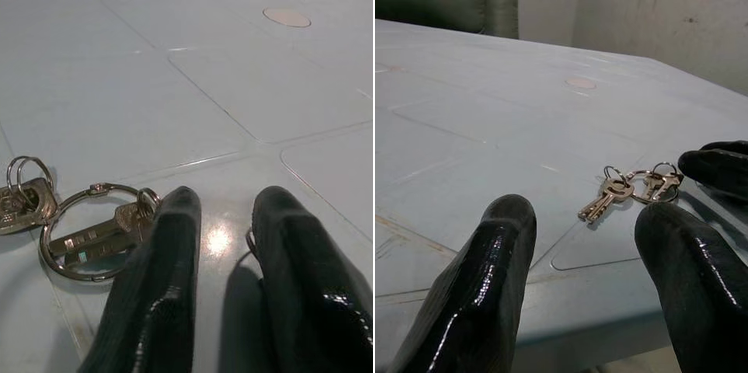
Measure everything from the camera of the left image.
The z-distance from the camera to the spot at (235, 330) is 3.4 in.
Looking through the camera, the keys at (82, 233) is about 4.2 in away.
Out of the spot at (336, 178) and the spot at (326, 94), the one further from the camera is the spot at (326, 94).
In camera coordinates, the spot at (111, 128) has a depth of 5.9 in.
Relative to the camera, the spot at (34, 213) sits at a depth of 4.2 in.
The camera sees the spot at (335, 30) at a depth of 11.2 in.
